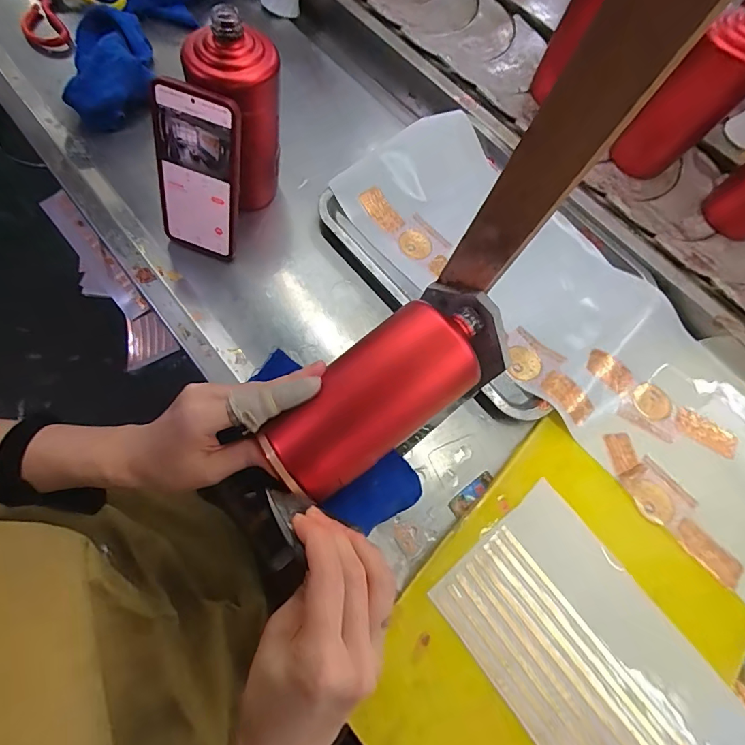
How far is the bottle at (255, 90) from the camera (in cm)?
44.2
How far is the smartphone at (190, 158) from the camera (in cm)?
42.3
